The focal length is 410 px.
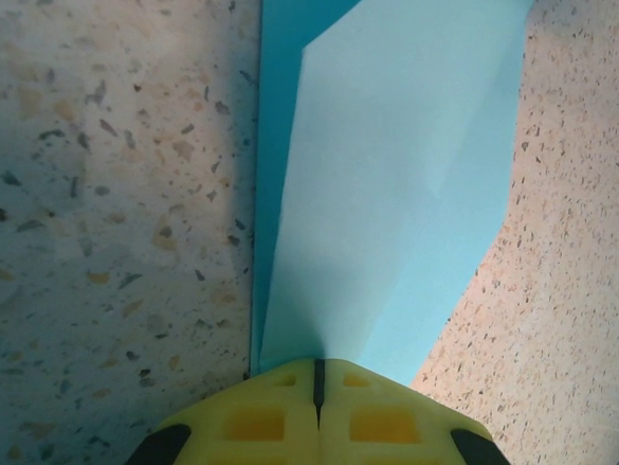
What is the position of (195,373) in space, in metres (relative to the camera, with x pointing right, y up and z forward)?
(-0.022, -0.026, 0.078)

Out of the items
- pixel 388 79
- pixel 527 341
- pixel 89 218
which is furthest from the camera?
pixel 527 341

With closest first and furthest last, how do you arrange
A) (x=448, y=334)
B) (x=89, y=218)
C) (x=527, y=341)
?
(x=89, y=218), (x=448, y=334), (x=527, y=341)

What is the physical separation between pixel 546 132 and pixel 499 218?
0.040m

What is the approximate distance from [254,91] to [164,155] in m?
0.021

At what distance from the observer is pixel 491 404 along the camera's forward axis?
0.156m

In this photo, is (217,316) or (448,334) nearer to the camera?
(217,316)

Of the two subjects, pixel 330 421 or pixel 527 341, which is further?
pixel 527 341

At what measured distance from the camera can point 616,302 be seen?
0.772ft

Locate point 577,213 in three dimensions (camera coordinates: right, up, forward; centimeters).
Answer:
(11.7, 0.8, 17.8)

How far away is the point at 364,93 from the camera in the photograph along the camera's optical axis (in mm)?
89

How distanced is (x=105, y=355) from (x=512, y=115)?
0.131 metres

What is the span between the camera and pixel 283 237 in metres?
0.084

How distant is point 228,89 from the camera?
0.072 metres

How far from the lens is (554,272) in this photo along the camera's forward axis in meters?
0.173

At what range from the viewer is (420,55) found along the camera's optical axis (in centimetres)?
9.8

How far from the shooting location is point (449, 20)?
0.103 m

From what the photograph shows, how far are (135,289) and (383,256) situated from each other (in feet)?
0.192

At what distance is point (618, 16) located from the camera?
0.170 meters

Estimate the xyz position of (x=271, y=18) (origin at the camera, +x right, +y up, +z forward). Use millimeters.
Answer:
(-7, 39, 74)

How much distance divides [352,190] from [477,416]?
0.110 metres

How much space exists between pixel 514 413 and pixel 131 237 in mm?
173
